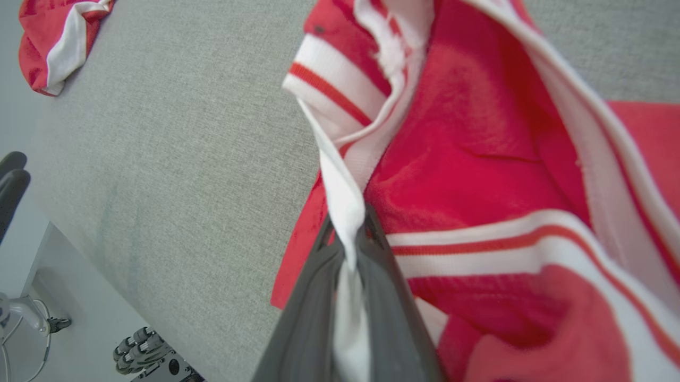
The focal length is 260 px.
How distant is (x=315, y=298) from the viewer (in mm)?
65

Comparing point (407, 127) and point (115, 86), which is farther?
point (115, 86)

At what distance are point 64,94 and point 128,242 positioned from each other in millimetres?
247

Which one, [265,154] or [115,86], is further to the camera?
[115,86]

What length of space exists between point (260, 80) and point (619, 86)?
0.192 meters

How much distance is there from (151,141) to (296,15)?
155 mm

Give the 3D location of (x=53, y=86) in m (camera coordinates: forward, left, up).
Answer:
(0.310, 0.359, 0.130)

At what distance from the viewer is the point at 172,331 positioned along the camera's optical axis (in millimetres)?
194

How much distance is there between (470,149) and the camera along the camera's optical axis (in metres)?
0.111

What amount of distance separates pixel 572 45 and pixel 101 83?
39.6cm

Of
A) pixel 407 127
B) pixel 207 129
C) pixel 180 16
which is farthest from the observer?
pixel 180 16

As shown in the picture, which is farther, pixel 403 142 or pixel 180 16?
pixel 180 16

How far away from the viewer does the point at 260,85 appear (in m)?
0.178

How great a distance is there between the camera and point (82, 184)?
0.260m

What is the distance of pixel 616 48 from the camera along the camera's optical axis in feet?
0.361

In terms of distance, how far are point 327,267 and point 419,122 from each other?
0.248 ft

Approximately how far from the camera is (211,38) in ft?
0.687

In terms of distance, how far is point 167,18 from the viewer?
0.242 meters

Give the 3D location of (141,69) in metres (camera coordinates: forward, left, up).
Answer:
(0.241, 0.186, 0.114)

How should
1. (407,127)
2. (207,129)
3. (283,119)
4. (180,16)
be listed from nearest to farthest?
(407,127) < (283,119) < (207,129) < (180,16)

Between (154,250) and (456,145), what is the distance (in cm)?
22.6

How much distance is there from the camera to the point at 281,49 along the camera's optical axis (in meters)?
0.177

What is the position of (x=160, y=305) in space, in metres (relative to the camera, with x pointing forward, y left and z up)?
(0.200, 0.139, -0.091)
